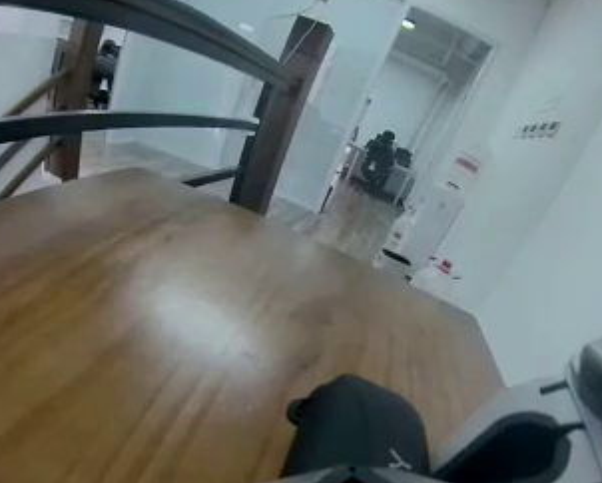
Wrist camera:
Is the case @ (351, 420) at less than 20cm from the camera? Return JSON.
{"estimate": true}
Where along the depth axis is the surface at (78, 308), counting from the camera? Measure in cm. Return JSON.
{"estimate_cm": 18.5}
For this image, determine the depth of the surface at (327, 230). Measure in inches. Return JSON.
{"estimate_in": 118.7}
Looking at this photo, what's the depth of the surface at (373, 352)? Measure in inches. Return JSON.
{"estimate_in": 9.7}
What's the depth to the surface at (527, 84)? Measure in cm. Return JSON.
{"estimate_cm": 196.0}
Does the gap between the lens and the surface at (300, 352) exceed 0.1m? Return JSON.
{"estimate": true}
